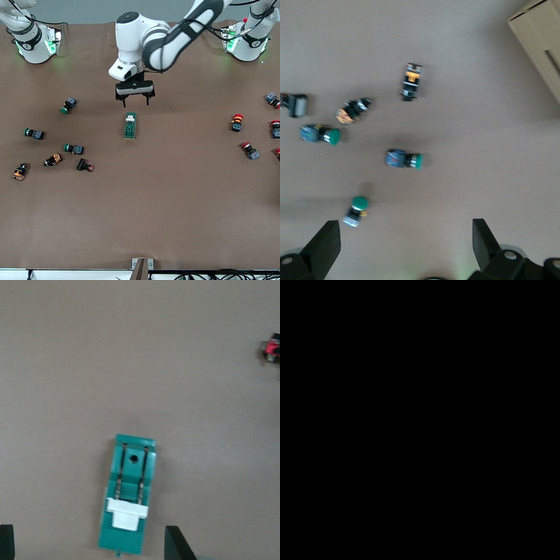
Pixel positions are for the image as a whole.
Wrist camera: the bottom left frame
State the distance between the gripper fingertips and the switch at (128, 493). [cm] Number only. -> 10.2
